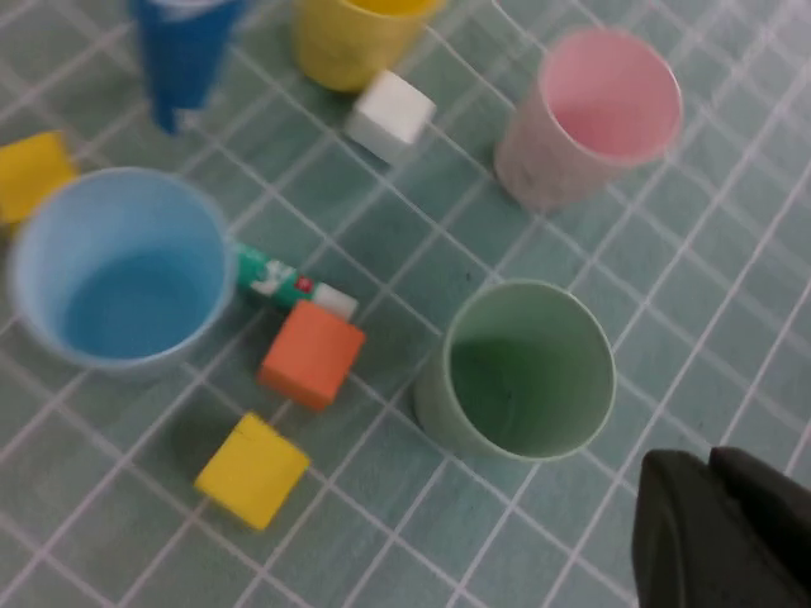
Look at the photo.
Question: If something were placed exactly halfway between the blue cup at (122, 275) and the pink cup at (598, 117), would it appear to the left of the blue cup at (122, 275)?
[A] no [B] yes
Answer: A

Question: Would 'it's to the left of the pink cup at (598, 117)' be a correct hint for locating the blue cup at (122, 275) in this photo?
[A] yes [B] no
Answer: A

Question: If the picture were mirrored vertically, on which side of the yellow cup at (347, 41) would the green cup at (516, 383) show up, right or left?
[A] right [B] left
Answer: A

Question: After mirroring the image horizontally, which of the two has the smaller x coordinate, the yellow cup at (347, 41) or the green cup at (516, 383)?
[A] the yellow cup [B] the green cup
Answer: B

